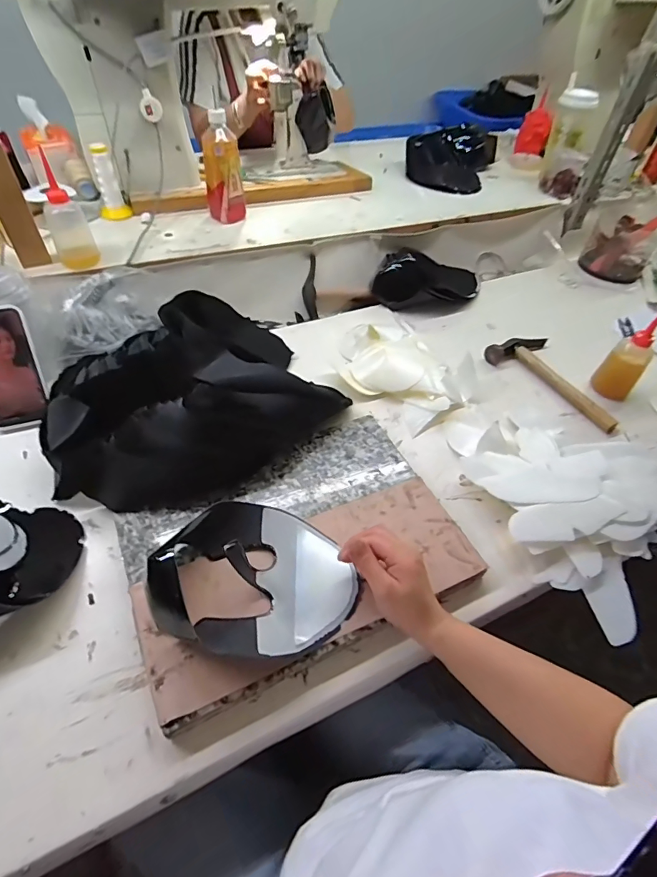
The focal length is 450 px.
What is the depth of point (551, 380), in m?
0.776
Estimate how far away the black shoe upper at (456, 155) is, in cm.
115.6
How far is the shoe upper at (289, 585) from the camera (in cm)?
47.6
